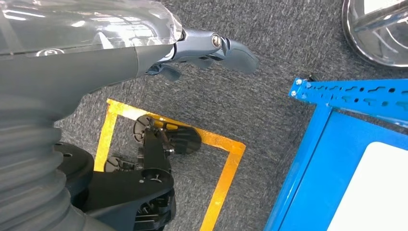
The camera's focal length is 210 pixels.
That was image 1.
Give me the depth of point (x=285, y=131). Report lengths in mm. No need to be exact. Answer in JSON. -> {"answer_mm": 507}
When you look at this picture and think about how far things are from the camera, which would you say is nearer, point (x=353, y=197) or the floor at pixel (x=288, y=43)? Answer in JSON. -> {"answer": "point (x=353, y=197)"}
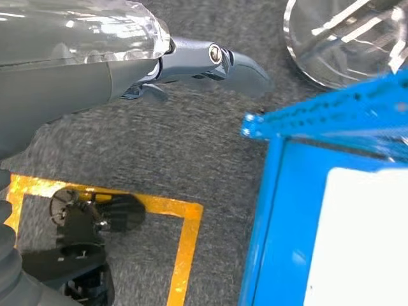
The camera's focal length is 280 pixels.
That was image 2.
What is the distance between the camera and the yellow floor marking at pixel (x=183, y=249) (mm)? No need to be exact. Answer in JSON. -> {"answer_mm": 539}
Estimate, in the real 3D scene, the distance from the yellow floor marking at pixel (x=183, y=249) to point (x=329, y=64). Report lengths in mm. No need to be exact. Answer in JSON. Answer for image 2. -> {"answer_mm": 467}
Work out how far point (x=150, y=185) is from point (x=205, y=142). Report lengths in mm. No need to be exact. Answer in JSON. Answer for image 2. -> {"answer_mm": 135}
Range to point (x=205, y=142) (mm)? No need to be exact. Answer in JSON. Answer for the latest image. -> {"answer_mm": 539}
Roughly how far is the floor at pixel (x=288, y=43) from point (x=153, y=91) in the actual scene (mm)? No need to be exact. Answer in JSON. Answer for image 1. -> {"answer_mm": 337}
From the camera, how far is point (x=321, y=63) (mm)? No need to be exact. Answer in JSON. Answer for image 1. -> {"answer_mm": 477}
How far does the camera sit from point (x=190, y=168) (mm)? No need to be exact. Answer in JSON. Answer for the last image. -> {"answer_mm": 536}
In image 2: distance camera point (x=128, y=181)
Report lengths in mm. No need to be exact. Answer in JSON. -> {"answer_mm": 520}
